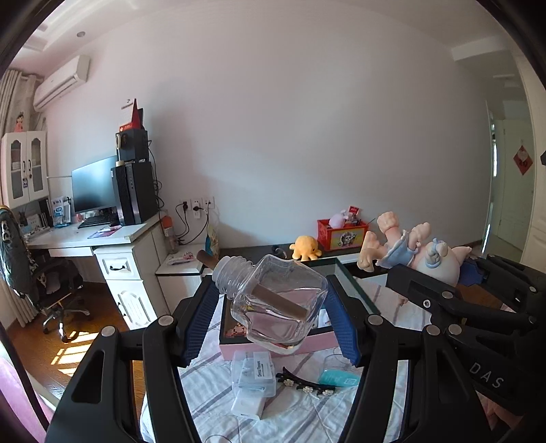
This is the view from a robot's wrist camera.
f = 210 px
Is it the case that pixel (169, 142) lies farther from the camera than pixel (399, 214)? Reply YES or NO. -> NO
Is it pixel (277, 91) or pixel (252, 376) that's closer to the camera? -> Pixel (252, 376) is closer to the camera.
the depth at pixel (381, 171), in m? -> 1.47m from the camera.
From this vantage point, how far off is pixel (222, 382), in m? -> 0.25m, roughly.
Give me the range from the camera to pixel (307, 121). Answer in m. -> About 1.33m.
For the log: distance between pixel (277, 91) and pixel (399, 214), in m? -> The distance is about 1.42m.
